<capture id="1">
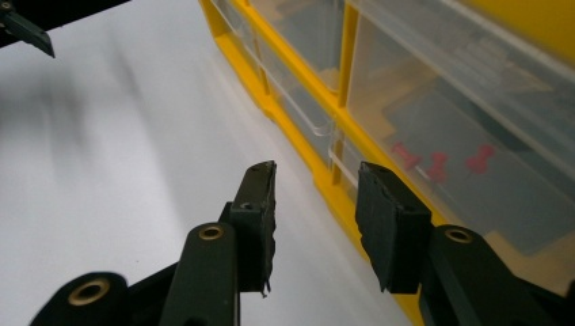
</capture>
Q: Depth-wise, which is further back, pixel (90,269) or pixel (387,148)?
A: pixel (90,269)
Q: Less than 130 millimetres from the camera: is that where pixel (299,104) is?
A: no
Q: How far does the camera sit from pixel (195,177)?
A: roughly 295 millimetres
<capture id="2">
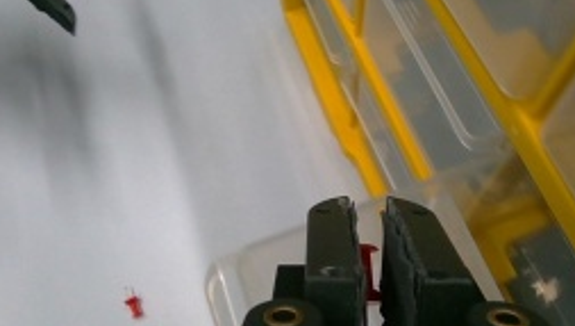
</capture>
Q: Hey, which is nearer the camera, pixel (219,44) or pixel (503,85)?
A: pixel (503,85)
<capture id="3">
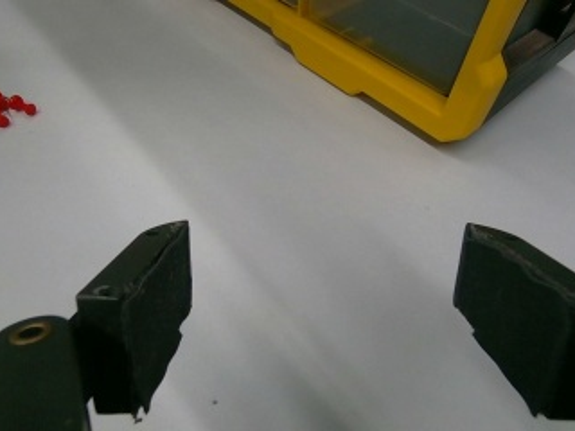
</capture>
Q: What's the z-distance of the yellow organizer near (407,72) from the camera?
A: roughly 223 millimetres
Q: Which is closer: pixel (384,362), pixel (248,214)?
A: pixel (384,362)
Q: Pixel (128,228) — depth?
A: roughly 188 millimetres
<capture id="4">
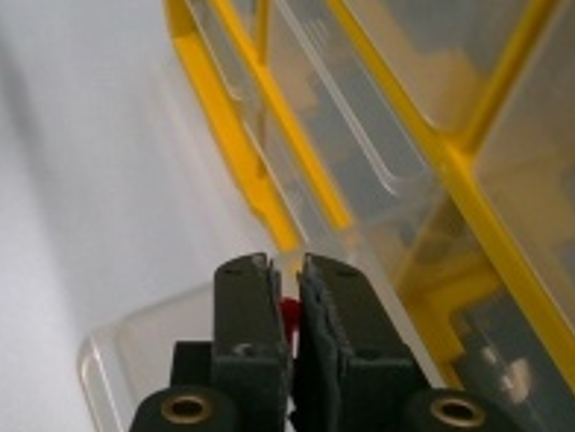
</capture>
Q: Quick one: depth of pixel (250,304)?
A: roughly 89 millimetres
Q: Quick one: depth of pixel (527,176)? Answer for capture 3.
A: roughly 213 millimetres
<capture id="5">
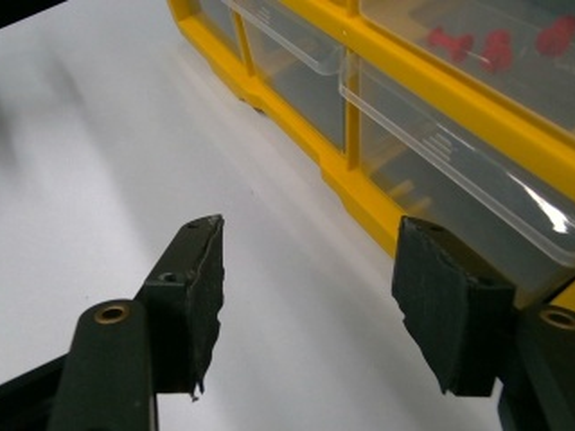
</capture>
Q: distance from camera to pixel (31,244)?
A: roughly 273 millimetres
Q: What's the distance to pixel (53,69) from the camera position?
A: roughly 403 millimetres
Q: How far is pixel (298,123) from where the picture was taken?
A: roughly 268 millimetres
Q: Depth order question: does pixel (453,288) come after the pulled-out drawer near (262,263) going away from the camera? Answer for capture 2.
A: no
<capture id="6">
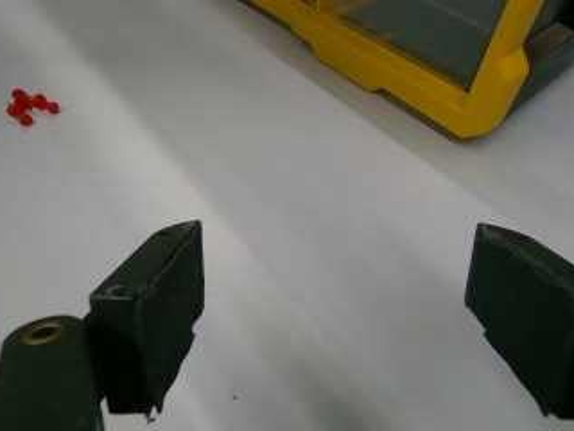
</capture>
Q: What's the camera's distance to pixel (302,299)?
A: roughly 166 millimetres
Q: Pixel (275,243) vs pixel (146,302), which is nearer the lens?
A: pixel (146,302)
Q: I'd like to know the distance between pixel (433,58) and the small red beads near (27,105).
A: roughly 245 millimetres
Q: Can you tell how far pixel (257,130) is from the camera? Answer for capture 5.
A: roughly 304 millimetres
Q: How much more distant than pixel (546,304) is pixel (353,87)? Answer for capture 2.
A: roughly 83 millimetres
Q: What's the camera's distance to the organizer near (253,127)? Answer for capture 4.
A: roughly 308 millimetres
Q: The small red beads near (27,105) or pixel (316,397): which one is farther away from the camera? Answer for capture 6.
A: the small red beads near (27,105)
